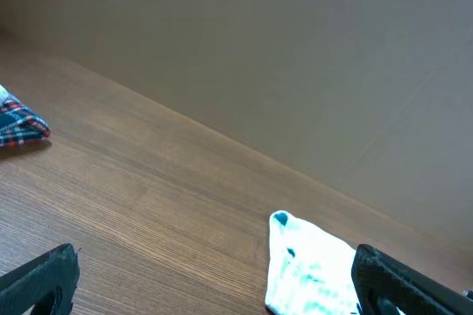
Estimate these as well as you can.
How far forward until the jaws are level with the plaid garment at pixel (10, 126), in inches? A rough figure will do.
9in
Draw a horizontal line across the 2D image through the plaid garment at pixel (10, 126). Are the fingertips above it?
no
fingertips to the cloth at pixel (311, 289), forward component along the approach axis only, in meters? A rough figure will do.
0.18m
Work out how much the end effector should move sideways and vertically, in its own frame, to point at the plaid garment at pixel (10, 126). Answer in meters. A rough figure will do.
left by 0.23m / down by 0.04m
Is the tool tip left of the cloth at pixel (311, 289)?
yes
